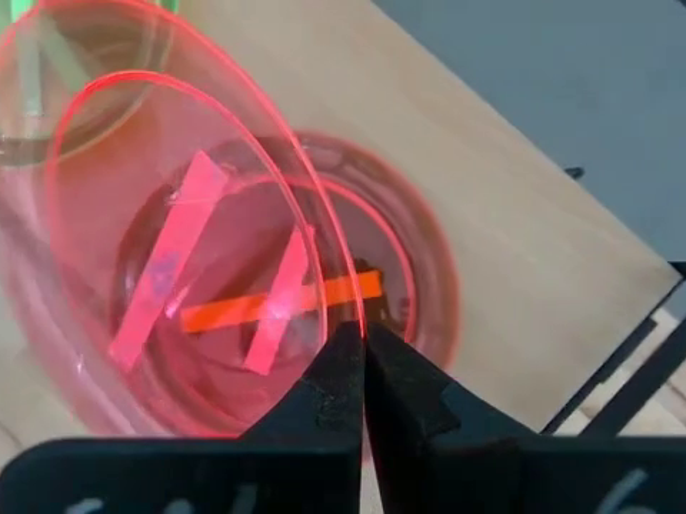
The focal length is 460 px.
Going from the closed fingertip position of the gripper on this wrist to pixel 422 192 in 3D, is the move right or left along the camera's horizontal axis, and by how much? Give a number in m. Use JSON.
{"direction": "right", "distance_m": 0.034}

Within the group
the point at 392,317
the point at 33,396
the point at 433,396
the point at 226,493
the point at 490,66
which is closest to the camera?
the point at 226,493

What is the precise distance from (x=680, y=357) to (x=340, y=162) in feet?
0.558

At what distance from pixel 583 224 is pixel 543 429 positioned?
0.103 meters

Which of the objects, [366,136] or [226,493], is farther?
[366,136]

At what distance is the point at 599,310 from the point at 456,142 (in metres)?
0.110

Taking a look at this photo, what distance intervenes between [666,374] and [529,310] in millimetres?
60

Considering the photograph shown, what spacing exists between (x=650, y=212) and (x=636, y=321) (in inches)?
50.08

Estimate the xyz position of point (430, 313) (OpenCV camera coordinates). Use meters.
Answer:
(0.042, 0.028, 0.228)

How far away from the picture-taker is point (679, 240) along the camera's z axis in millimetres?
1288

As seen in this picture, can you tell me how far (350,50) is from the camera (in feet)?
0.760

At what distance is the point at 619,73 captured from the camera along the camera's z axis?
1312 millimetres

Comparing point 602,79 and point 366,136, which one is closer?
point 366,136

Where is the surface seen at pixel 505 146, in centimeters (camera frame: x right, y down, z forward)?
(8.0, -5.5, 23.4)

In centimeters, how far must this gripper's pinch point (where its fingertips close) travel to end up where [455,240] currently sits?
13.4

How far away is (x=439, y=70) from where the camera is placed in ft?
0.766

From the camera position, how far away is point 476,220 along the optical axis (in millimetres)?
232

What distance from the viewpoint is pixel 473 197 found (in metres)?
0.233

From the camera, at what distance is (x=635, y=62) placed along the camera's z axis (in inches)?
51.79

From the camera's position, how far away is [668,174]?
1.296 m

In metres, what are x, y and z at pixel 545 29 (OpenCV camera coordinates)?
(0.554, -0.626, 1.293)

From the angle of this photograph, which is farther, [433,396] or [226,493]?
[433,396]

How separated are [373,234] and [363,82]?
7.7 centimetres

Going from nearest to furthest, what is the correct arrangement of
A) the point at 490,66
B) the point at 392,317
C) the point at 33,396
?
the point at 392,317 < the point at 33,396 < the point at 490,66

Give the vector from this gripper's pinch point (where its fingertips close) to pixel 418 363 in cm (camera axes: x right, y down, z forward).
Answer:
(0.8, -0.1, -2.7)

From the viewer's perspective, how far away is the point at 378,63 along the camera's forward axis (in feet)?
0.761

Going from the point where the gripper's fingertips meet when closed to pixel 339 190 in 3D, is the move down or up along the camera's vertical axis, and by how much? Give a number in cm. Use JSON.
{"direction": "up", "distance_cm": 5.1}
